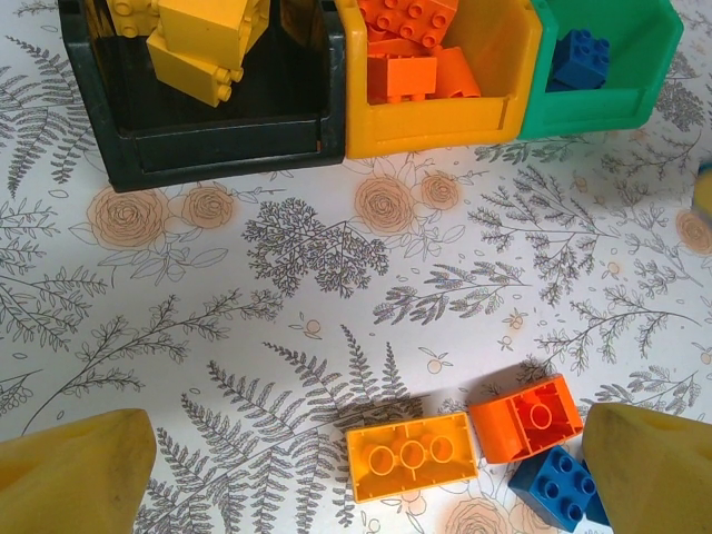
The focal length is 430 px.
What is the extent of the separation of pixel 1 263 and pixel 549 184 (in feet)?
1.108

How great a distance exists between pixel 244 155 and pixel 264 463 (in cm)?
15.5

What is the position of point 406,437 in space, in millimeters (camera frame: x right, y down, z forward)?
(23, 85, 215)

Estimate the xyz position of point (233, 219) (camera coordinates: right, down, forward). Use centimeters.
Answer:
(-7.2, -2.7, 24.7)

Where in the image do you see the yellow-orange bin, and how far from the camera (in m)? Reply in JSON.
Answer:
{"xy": [435, 126], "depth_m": 0.255}

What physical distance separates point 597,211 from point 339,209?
19.8 centimetres

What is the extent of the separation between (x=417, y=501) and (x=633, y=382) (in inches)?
6.56

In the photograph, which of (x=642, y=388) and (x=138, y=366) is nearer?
(x=138, y=366)

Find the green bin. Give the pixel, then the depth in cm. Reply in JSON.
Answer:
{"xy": [602, 106], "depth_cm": 29.9}

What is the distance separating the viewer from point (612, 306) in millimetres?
297

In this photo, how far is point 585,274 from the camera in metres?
0.300

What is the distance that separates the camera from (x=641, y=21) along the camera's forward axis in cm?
30.4

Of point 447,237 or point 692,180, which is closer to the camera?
point 447,237

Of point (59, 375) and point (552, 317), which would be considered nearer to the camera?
point (59, 375)

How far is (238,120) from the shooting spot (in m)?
0.217

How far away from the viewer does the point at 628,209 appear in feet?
1.084

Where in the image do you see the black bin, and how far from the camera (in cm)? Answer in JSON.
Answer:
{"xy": [223, 146], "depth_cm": 21.8}

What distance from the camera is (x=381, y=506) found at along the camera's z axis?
0.219 meters

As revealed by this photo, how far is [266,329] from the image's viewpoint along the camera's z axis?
233 millimetres

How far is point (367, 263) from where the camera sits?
0.854 feet
